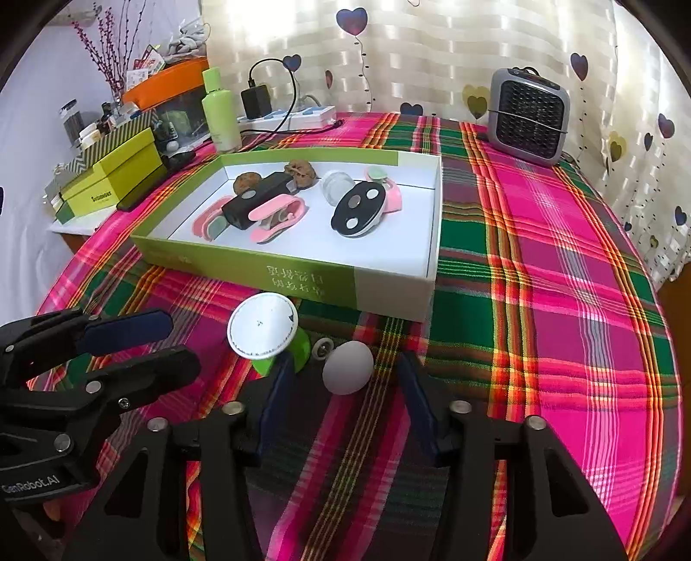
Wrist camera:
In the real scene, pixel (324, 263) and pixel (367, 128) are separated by 34 cm, point to point.
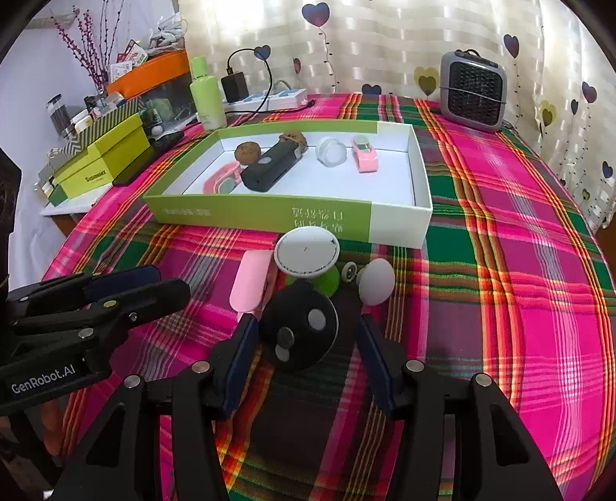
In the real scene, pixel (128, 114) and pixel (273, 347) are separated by 60 cm, point to point.
